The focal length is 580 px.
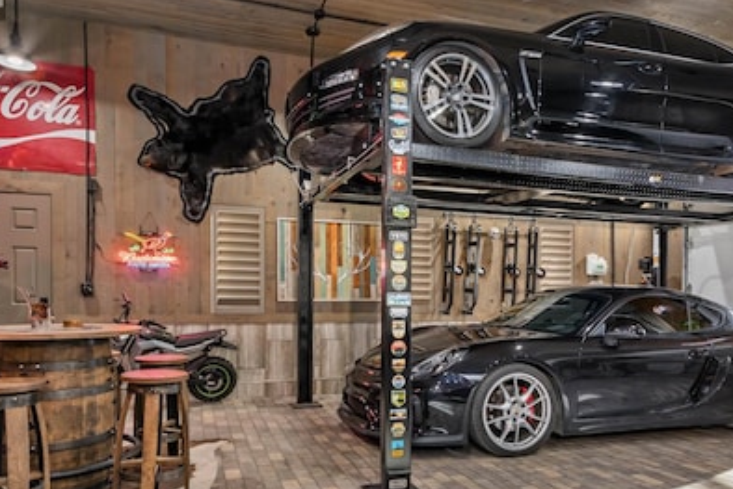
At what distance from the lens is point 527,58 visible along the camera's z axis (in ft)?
12.6

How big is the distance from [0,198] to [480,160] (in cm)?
475

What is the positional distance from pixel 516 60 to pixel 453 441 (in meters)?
2.55

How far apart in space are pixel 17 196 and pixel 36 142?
558mm

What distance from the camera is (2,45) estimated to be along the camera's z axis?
584cm

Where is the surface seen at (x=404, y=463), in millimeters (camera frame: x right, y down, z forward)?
(216, 1225, 3184)

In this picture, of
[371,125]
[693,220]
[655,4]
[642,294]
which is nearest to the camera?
[371,125]

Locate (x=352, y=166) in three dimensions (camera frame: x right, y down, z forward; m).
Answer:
(-0.09, -0.51, 3.88)

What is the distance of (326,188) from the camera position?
4516 mm

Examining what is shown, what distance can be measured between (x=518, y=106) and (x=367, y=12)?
2.46 m

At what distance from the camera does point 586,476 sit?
3.45 meters

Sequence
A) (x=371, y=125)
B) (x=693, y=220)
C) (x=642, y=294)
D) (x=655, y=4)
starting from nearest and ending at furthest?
(x=371, y=125) → (x=642, y=294) → (x=655, y=4) → (x=693, y=220)

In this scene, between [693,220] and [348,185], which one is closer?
[348,185]

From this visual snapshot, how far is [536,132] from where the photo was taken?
387 cm

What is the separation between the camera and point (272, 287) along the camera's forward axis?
6.37 meters

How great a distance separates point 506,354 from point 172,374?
7.04 feet

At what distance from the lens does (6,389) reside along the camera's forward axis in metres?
2.57

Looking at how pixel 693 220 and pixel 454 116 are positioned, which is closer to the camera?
pixel 454 116

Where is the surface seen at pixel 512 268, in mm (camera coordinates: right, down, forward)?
(1757, 295, 6890)

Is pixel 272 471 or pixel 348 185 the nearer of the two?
pixel 272 471

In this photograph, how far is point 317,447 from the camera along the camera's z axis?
417 centimetres

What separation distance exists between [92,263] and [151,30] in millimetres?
2461

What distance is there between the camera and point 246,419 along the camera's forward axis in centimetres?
513
